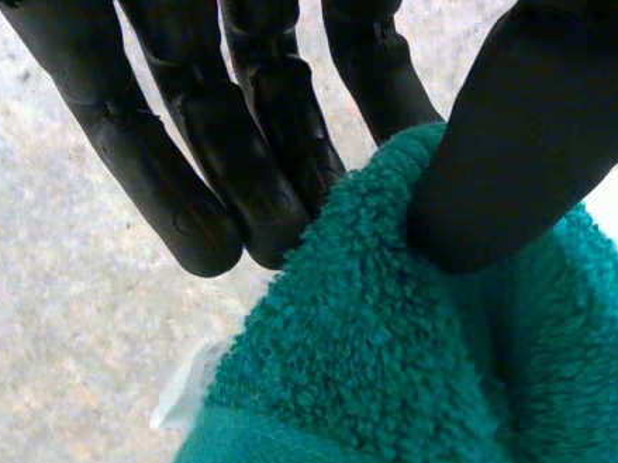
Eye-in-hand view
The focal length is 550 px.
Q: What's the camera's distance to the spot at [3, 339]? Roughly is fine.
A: 56 centimetres
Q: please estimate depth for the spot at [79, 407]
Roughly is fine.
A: 58 centimetres
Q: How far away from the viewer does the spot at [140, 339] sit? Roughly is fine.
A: 60 centimetres
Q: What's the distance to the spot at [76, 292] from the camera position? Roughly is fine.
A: 58 centimetres
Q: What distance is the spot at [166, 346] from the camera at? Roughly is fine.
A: 61 centimetres
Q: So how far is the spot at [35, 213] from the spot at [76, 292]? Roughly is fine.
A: 9 centimetres
